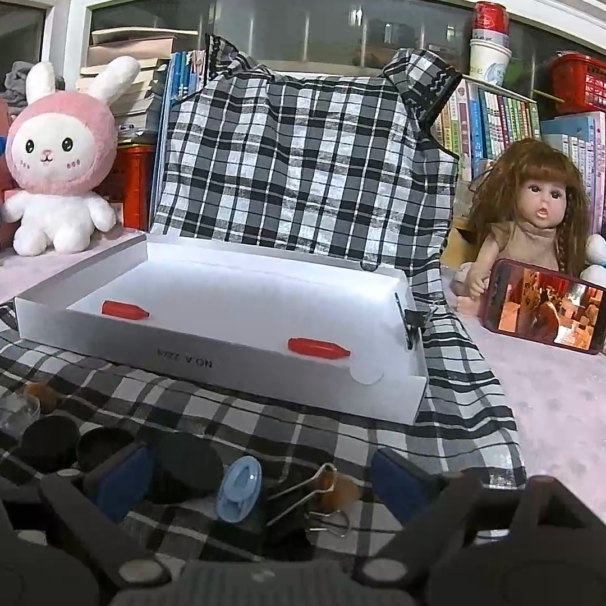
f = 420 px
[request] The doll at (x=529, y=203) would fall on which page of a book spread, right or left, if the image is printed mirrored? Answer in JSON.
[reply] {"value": "left"}
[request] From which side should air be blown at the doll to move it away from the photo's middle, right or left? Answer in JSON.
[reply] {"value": "left"}
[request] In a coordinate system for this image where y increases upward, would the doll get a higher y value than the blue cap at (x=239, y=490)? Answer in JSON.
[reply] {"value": "yes"}
